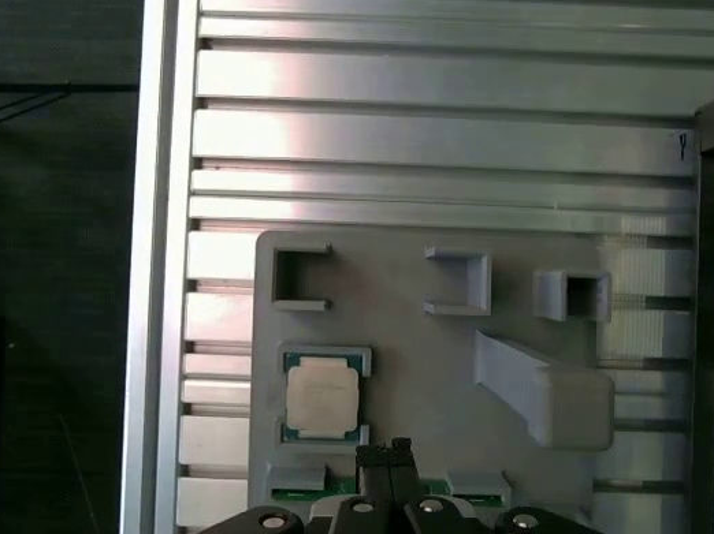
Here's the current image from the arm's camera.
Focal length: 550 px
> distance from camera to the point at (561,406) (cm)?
20.5 centimeters.
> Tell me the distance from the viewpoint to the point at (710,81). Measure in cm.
35.3 centimeters.
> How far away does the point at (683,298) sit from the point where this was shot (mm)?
355 millimeters.
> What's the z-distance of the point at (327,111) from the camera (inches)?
14.0 inches.
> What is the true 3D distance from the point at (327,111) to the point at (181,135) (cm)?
9.7 centimeters.
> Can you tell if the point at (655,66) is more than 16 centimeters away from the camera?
Yes.
